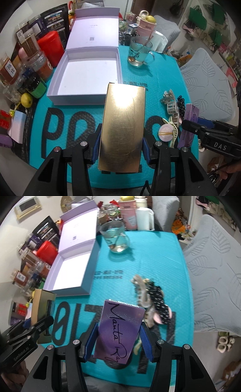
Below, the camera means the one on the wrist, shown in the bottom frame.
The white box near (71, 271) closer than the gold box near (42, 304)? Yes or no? no
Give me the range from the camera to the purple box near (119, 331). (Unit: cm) It's about 10 centimeters away.
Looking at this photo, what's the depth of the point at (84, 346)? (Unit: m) It's about 0.07 meters away.
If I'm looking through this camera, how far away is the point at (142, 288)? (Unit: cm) The camera is 20 centimeters from the point at (142, 288).
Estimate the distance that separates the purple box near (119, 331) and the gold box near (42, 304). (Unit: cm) Around 14 centimeters, point to point.
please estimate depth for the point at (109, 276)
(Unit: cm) 30 centimeters or so.
